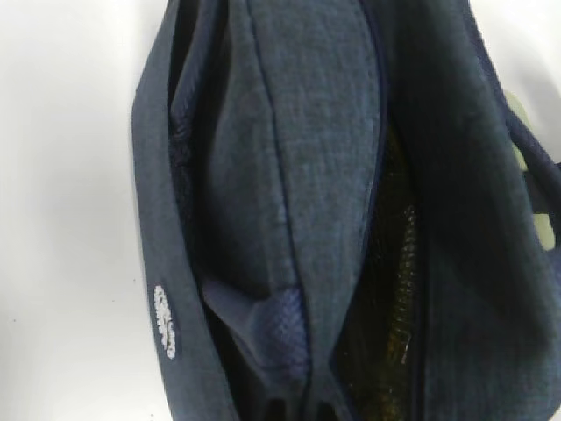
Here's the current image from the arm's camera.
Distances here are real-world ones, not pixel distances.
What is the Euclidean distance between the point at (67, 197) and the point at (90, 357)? 11.4 cm.
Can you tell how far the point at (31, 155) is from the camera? 31.1 cm.
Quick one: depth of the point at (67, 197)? 31.1 cm.
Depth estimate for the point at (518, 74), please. 38.2 cm.
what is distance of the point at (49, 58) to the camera 31.9 cm.
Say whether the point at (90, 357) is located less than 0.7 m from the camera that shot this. Yes.
